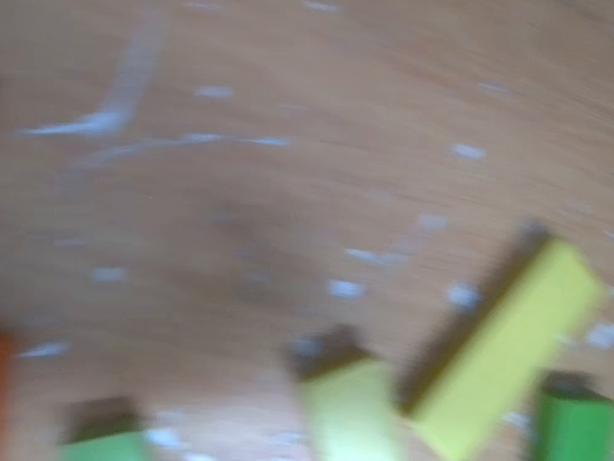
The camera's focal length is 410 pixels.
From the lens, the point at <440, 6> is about 16.5 cm away.
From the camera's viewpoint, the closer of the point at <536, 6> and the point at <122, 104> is the point at <122, 104>.
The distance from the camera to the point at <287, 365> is 15.0 cm.
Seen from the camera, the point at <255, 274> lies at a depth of 14.7 cm.
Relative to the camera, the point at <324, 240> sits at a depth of 15.4 cm.
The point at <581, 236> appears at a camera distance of 18.4 cm.
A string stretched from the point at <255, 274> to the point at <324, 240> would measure 2.8 cm.
